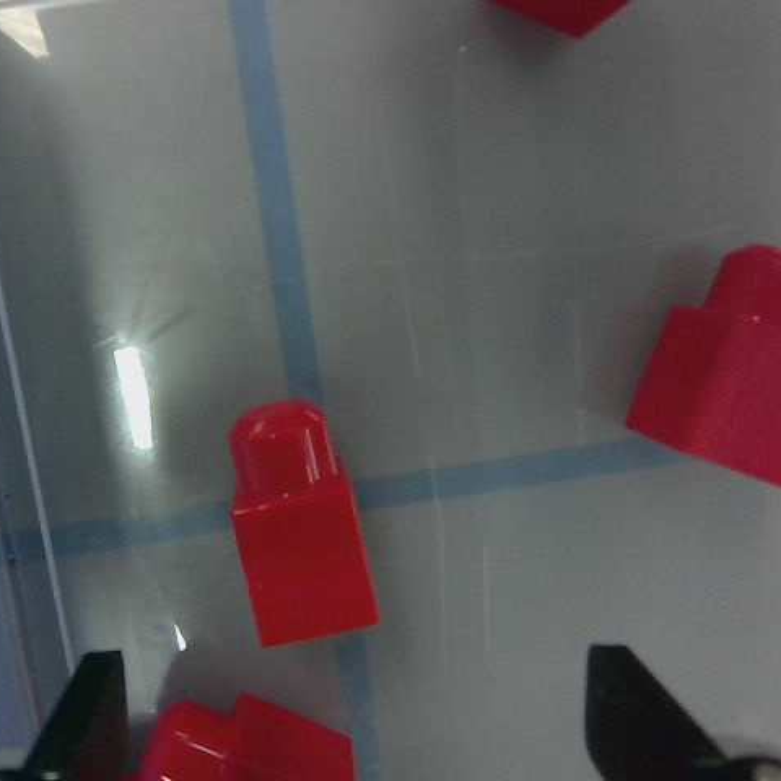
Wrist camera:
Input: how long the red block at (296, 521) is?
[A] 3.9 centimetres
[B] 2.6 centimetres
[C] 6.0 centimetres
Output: C
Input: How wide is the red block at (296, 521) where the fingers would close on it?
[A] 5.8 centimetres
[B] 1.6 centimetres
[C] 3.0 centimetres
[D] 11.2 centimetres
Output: C
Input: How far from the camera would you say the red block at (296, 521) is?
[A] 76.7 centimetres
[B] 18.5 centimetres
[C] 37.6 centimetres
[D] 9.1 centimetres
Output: B
